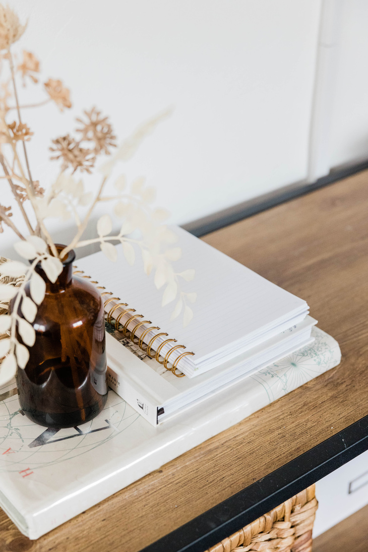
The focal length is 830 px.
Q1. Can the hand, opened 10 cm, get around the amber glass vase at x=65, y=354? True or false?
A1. true

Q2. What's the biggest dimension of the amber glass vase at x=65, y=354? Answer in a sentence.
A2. Judging from the image, the amber glass vase at x=65, y=354 is about 13.2 cm long.

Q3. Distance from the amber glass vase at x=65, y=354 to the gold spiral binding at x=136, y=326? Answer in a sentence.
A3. distance from the gold spiral binding at x=136, y=326 to the amber glass vase at x=65, y=354 is roughly 9.9 cm

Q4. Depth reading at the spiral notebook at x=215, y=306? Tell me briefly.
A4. The spiral notebook at x=215, y=306 sits 73.5 cm from the camera.

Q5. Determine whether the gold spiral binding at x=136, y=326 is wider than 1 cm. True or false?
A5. true

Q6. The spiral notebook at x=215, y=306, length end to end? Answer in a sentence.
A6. Measured end to end, the spiral notebook at x=215, y=306 is approximately 20.2 cm.

